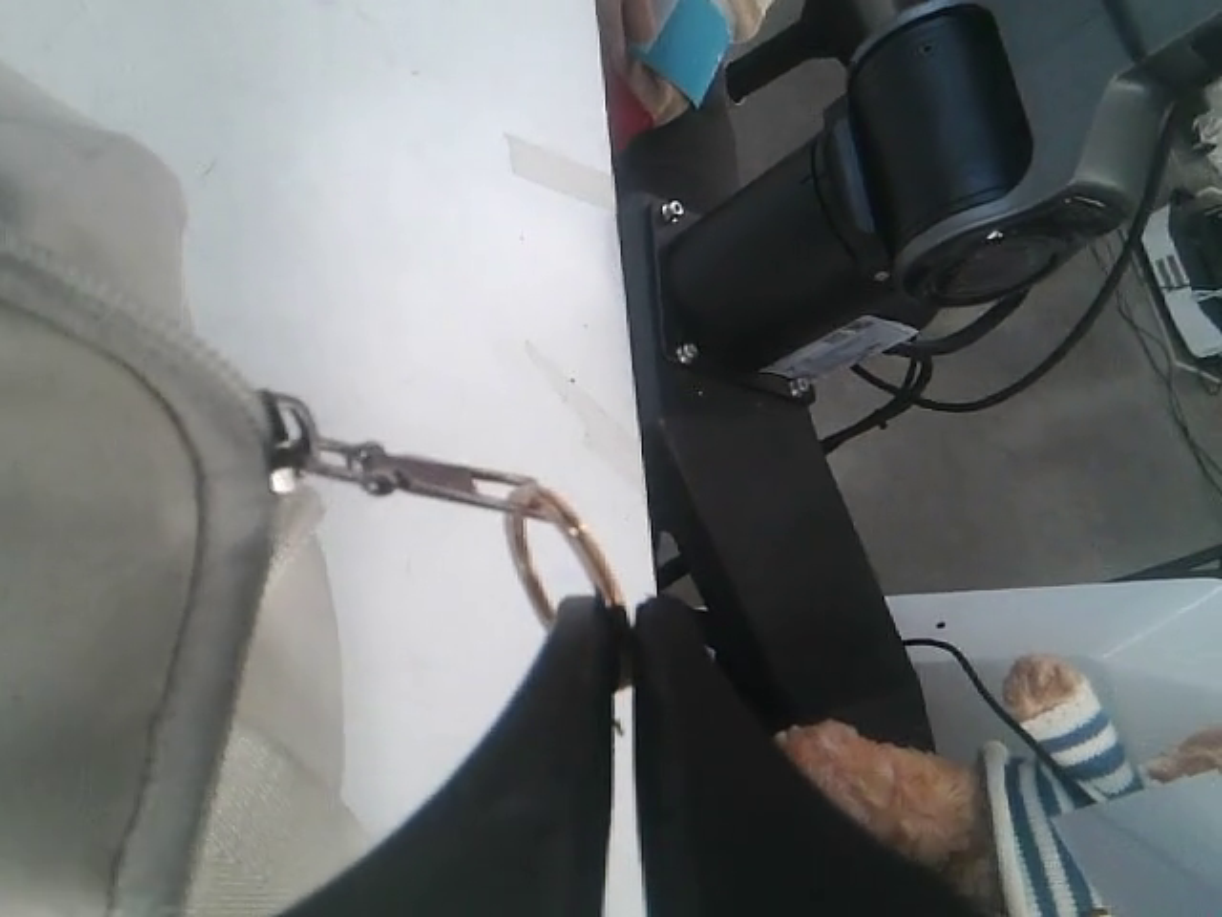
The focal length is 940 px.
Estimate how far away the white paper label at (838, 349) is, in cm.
44.7
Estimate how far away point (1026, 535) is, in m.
2.401
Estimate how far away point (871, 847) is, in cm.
6.8
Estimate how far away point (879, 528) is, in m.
2.060
